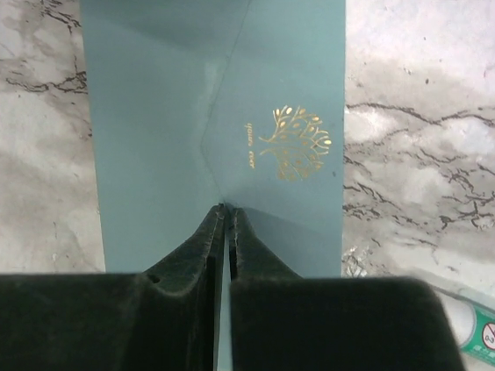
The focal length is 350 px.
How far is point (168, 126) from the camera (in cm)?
15.2
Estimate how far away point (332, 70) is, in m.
0.139
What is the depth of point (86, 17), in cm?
14.8
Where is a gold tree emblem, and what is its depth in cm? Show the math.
Location: (293, 139)
Edge pixels: (278, 172), (311, 114)
Apparent span = √((311 − 278)² + (172 − 114)²) = 67 px
True span ≈ 2.8 cm
Depth = focal length × true span / apparent span = 350 × 2.8 / 67 = 14.6 cm
